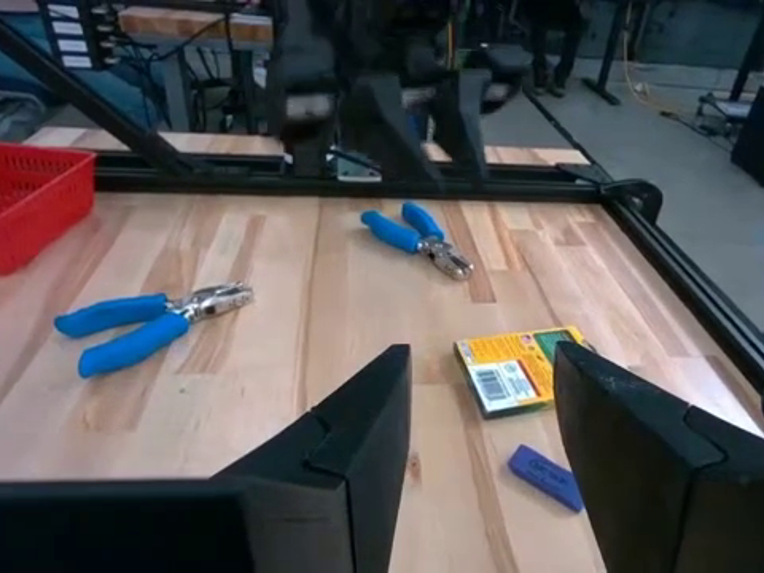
1. Am I, at my fingertips, closer than 30 inches to the pliers at 422,241? (yes/no)
Yes.
